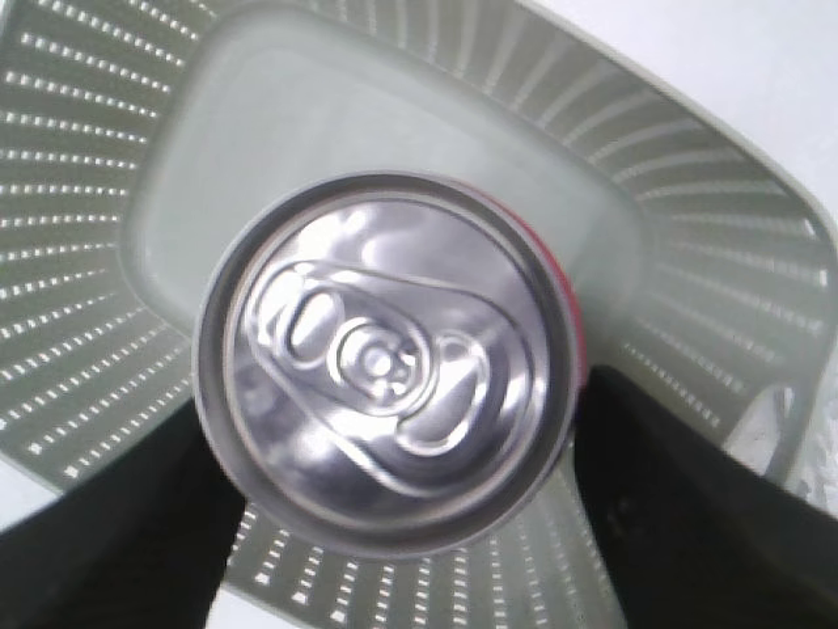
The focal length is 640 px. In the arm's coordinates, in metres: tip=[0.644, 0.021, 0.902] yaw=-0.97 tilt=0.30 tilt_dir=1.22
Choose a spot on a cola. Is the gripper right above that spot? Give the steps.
Cola: at (386, 367)
Going straight down, the gripper lands at: (415, 425)
Error right in the picture ≈ -0.001 m
Error up in the picture ≈ 0.019 m
Picture right, in the arm's axes = (cos(yaw), sin(yaw)) = (cos(-0.97), sin(-0.97)) = (0.565, -0.825)
Picture up, in the arm's axes = (-sin(yaw), cos(yaw)) = (0.825, 0.565)
Move = error right × picture right + error up × picture up = -0.001 × (0.565, -0.825) + 0.019 × (0.825, 0.565) = (0.015, 0.012) m
New position = tip + move = (0.644, 0.021) + (0.015, 0.012) = (0.659, 0.033) m
Distance to move = √(0.015² + 0.012²) = 0.019 m
Lined up (within 0.02 m)? 0.019 < 0.02, so yes
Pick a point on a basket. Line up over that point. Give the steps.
Basket: at (681, 262)
Going straight down, the gripper lands at: (415, 425)
Error right in the picture ≈ 0.068 m
Error up in the picture ≈ 0.019 m
Picture right, in the arm's axes = (cos(yaw), sin(yaw)) = (cos(-0.97), sin(-0.97)) = (0.565, -0.825)
Picture up, in the arm's axes = (-sin(yaw), cos(yaw)) = (0.825, 0.565)
Move = error right × picture right + error up × picture up = 0.068 × (0.565, -0.825) + 0.019 × (0.825, 0.565) = (0.054, -0.045) m
New position = tip + move = (0.644, 0.021) + (0.054, -0.045) = (0.698, -0.024) m
Distance to move = √(0.054² + (-0.045)²) = 0.070 m
Already lined up (within 0.02 m)? 0.070 ≥ 0.02, so no
